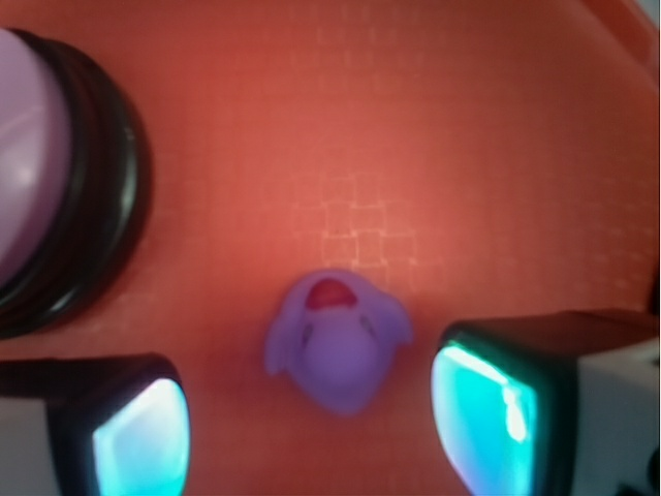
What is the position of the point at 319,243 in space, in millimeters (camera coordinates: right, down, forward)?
(2, -3, 107)

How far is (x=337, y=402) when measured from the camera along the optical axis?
103mm

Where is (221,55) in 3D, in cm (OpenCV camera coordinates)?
(-3.0, -6.4, 10.8)

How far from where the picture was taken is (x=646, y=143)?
124 millimetres

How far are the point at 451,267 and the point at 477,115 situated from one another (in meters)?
0.054

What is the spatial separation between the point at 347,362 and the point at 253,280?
0.038 metres

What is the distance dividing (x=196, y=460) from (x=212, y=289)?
51mm

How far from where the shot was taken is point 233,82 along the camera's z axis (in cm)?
10.7

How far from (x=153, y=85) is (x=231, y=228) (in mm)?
53

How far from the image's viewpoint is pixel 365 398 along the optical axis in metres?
0.104

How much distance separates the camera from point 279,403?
10.3 centimetres

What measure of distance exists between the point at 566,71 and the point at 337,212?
108 mm

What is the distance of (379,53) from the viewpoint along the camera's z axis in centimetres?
11.4

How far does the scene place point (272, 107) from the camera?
0.108 m

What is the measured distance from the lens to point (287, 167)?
10.7 centimetres

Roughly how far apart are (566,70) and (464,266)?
0.296 ft

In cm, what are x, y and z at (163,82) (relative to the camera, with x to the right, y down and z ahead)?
(-4.8, -5.4, 10.5)

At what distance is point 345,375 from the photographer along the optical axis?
0.102 m
